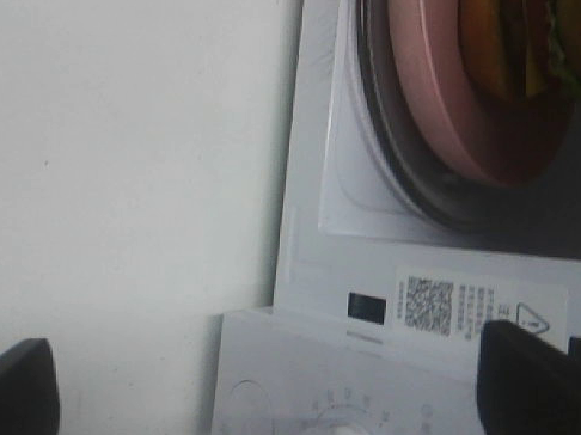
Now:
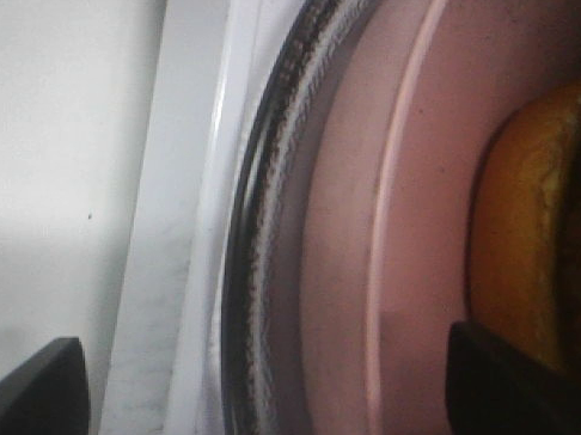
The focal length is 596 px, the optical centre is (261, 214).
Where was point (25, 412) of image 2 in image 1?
on the gripper
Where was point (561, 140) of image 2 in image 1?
out of view
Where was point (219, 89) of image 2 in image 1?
out of view
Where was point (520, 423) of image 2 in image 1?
on the gripper
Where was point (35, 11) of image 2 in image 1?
out of view
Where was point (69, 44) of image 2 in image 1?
out of view
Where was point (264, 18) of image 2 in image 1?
out of view
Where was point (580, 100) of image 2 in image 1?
out of view
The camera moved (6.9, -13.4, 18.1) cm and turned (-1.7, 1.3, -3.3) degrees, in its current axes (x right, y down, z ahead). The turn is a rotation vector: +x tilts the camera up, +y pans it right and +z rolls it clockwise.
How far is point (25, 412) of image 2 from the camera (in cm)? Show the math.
Same point in image 1: it moves with the camera, so can't triangulate
Depth by eye ≈ 10.3 cm
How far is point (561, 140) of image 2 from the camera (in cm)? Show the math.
Same point in image 1: out of view, so can't triangulate
Depth by eye ≈ 16.3 cm
